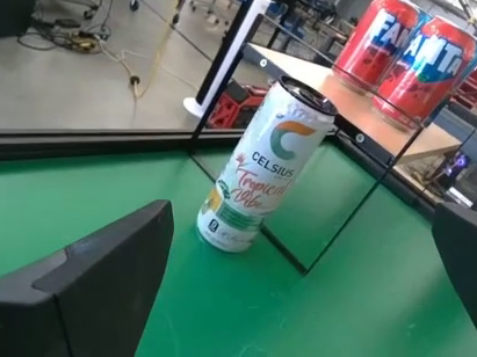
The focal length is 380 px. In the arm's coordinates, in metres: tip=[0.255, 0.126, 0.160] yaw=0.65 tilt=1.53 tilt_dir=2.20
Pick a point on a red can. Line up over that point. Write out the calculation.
Red can: at (391, 20)
Going straight down, the gripper lands: below the image
Gap right in the image ≈ 0.103 m
Gap up in the image ≈ 0.393 m
Image right, in the arm's axes = (cos(yaw), sin(yaw)) = (cos(0.65), sin(0.65)) = (0.796, 0.605)
Image up, in the arm's axes = (-sin(yaw), cos(yaw)) = (-0.605, 0.796)
Move = gap right · image right + gap up · image up = 0.103 · (0.796, 0.605) + 0.393 · (-0.605, 0.796) = (-0.156, 0.375) m
Goal = tip + move = (0.255, 0.126) + (-0.156, 0.375) = (0.099, 0.501) m
Length of the move = √((-0.156)² + 0.375²) = 0.406 m
Lined up before moving (within 0.02 m)? 0.406 ≥ 0.02, so no
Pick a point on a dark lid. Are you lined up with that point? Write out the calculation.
Dark lid: at (298, 89)
Going straight down, the gripper lands: below the image
Gap right in the image ≈ 0.014 m
Gap up in the image ≈ 0.199 m
Image right, in the arm's axes = (cos(yaw), sin(yaw)) = (cos(0.65), sin(0.65)) = (0.796, 0.605)
Image up, in the arm's axes = (-sin(yaw), cos(yaw)) = (-0.605, 0.796)
Move = gap right · image right + gap up · image up = 0.014 · (0.796, 0.605) + 0.199 · (-0.605, 0.796) = (-0.109, 0.167) m
Goal = tip + move = (0.255, 0.126) + (-0.109, 0.167) = (0.146, 0.293) m
Length of the move = √((-0.109)² + 0.167²) = 0.199 m
Lined up (within 0.02 m)? 0.199 ≥ 0.02, so no
